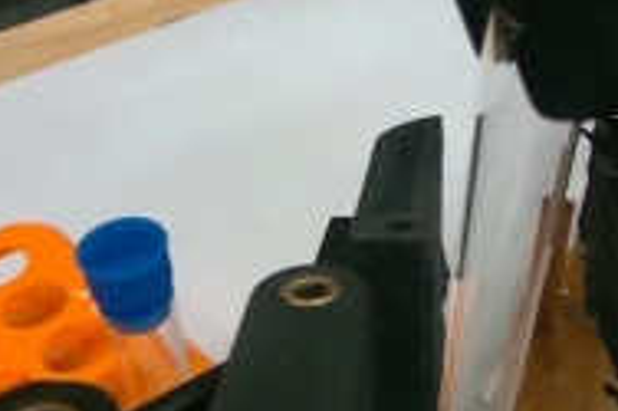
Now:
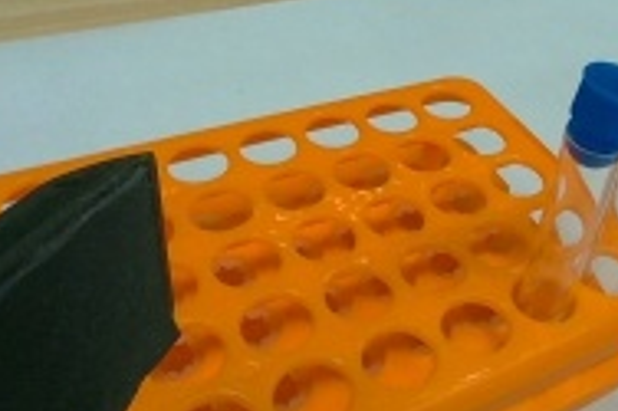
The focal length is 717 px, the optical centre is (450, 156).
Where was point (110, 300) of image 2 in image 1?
on the gripper
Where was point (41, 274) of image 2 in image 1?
on the gripper
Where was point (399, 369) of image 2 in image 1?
out of view
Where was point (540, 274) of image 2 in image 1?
out of view
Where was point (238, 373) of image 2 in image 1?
out of view
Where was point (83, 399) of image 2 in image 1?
on the gripper
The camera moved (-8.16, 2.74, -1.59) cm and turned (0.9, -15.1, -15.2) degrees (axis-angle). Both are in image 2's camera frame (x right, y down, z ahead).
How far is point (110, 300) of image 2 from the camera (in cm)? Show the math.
Same point in image 1: it moves with the camera, so can't triangulate
Estimated depth ≈ 7.4 cm
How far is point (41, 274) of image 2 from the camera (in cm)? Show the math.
Same point in image 1: it moves with the camera, so can't triangulate
Estimated depth ≈ 6.4 cm
